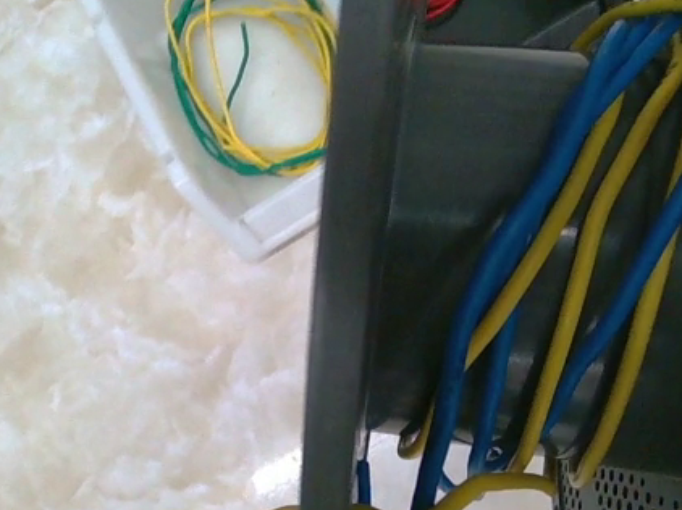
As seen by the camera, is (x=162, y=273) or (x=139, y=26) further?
(x=162, y=273)

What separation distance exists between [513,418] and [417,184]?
0.041 meters

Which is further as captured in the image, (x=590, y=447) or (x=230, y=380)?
(x=230, y=380)

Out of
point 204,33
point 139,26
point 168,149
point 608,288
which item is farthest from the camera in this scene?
point 204,33

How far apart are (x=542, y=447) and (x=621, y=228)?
0.131ft

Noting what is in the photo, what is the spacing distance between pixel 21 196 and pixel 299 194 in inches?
8.51

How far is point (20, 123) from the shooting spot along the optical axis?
0.442m

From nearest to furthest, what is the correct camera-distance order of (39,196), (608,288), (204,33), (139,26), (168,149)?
(608,288) < (168,149) < (139,26) < (204,33) < (39,196)

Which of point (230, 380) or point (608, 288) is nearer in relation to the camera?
point (608, 288)

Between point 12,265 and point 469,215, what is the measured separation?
417 millimetres

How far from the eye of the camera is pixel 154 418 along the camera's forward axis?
40.0 centimetres

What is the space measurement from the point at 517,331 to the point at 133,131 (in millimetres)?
377

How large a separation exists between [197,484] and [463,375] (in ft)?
1.117

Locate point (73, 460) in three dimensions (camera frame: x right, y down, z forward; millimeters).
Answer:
(-180, 138, 409)

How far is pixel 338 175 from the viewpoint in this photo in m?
0.046

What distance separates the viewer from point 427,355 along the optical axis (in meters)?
0.100

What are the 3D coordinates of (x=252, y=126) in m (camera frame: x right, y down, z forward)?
(-0.054, -0.078, 0.398)

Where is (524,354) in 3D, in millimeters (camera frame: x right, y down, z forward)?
(28, 16, 99)

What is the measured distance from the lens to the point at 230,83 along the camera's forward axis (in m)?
0.403

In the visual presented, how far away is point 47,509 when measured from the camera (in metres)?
0.409

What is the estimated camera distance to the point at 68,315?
16.54 inches

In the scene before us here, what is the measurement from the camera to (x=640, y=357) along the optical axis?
0.093 m

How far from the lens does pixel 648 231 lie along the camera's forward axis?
8.9 cm
